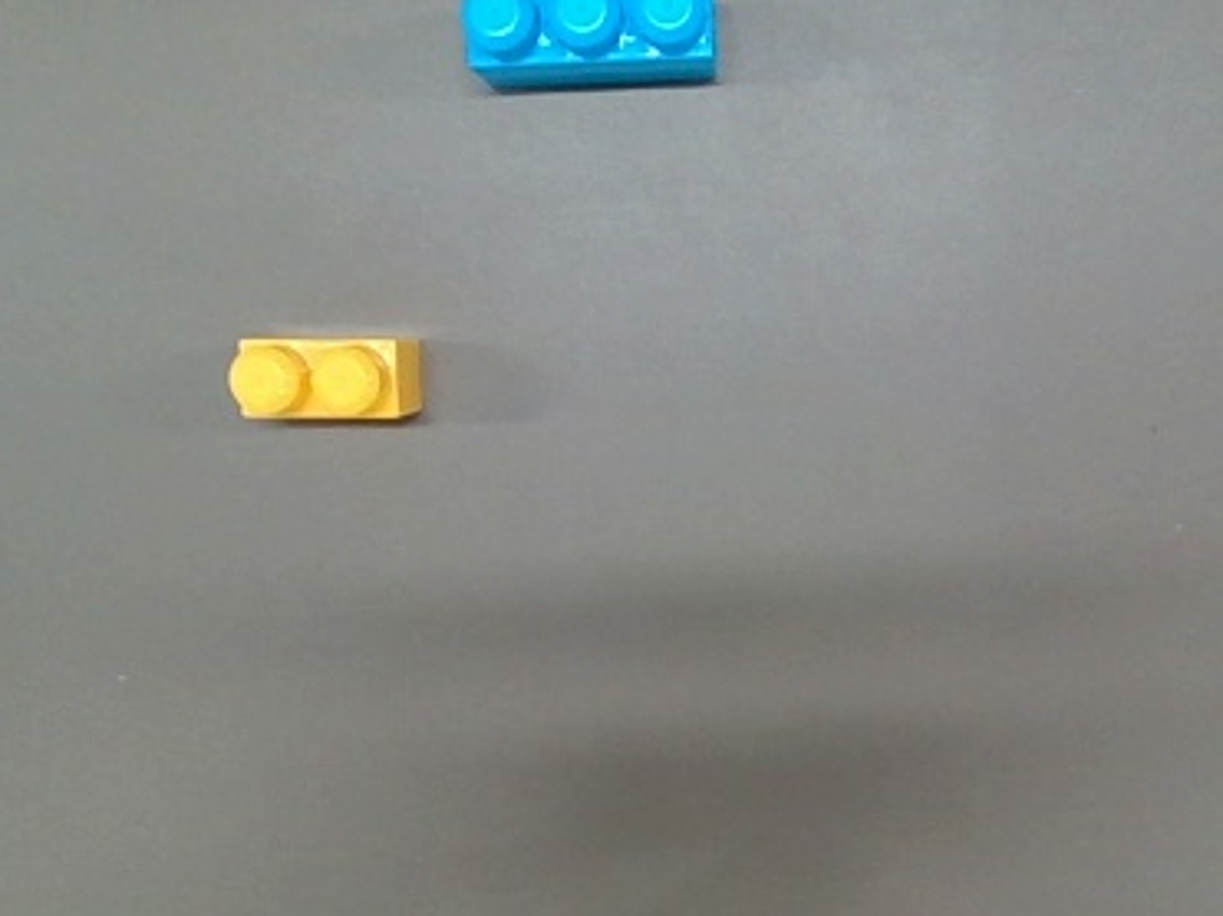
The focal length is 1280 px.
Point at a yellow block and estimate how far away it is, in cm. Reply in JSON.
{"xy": [285, 380], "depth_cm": 48.9}
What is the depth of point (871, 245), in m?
0.537
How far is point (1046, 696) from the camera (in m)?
0.566
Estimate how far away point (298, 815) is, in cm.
57.0
